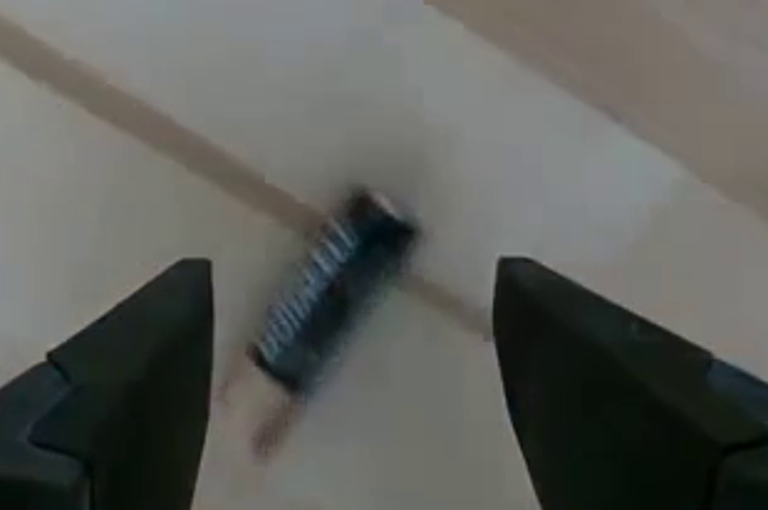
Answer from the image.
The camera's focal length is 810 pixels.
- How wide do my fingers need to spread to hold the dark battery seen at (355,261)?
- 1.4 centimeters
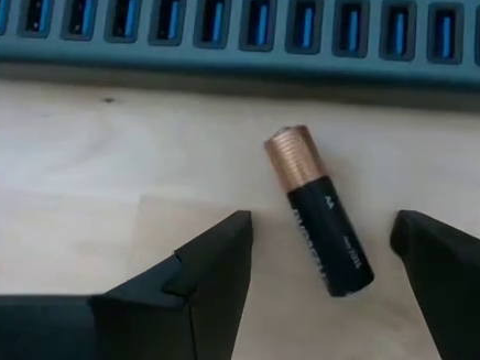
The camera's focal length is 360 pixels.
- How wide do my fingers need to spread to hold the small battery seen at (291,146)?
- 1.2 centimeters
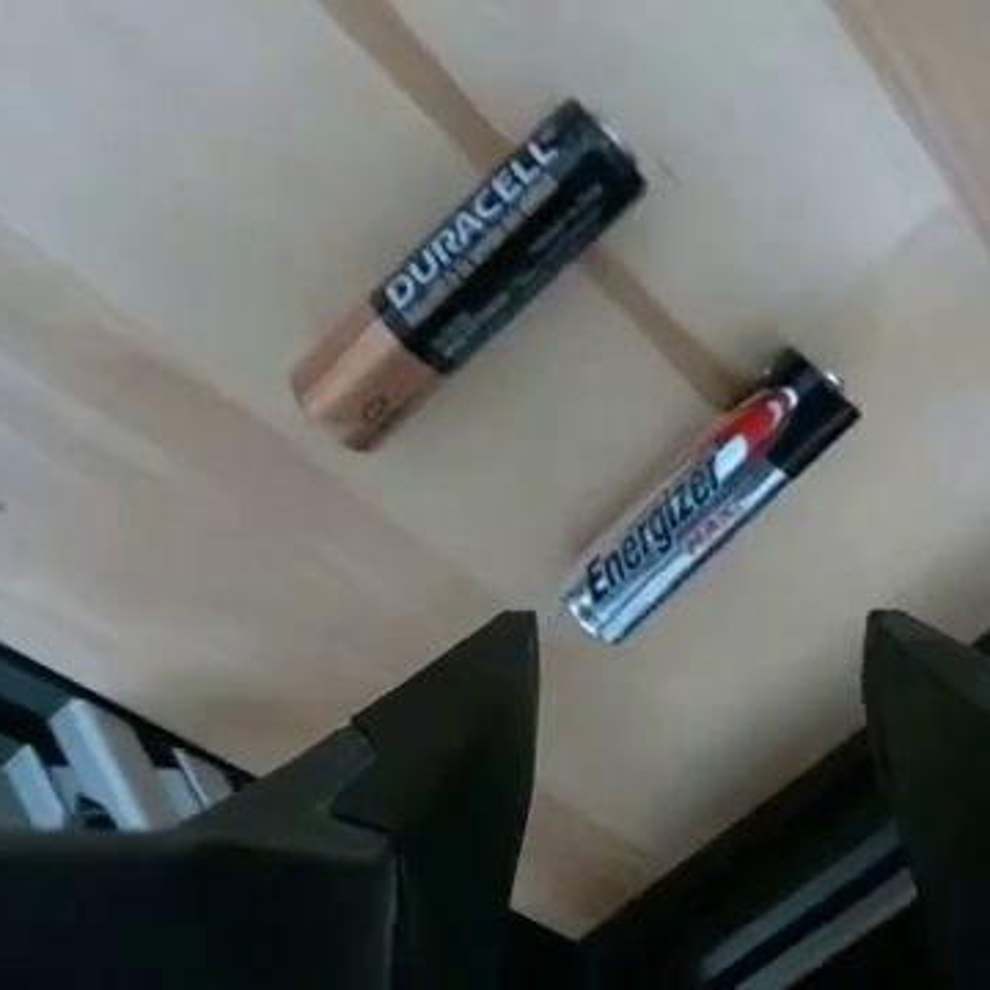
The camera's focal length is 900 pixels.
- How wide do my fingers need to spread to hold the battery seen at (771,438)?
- 1.2 centimeters
